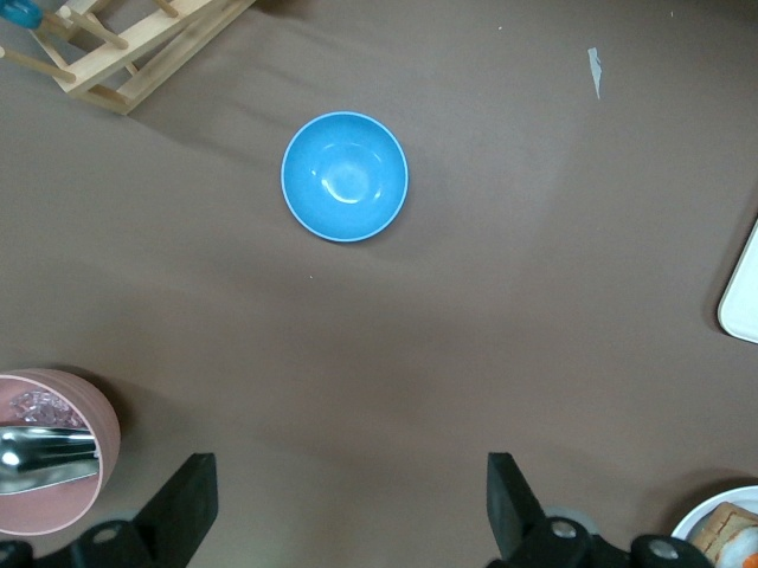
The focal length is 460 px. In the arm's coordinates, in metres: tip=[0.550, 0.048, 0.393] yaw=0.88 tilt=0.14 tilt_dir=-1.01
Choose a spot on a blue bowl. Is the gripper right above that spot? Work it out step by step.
Blue bowl: pixel (346, 176)
Where the gripper would land: (388, 268)
Offset right in the picture ≈ -0.045 m
Offset up in the picture ≈ 0.108 m
Picture right, in the arm's axes = (cos(yaw), sin(yaw)) = (cos(0.88), sin(0.88)) = (0.637, 0.771)
Picture up, in the arm's axes = (-sin(yaw), cos(yaw)) = (-0.771, 0.637)
Move = offset right · picture right + offset up · picture up = -0.045 · (0.637, 0.771) + 0.108 · (-0.771, 0.637) = (-0.112, 0.034) m
Goal = tip + move = (0.550, 0.048) + (-0.112, 0.034) = (0.438, 0.082) m
Length of the move = √((-0.112)² + 0.034²) = 0.117 m
Lined up (within 0.02 m)? 0.117 ≥ 0.02, so no
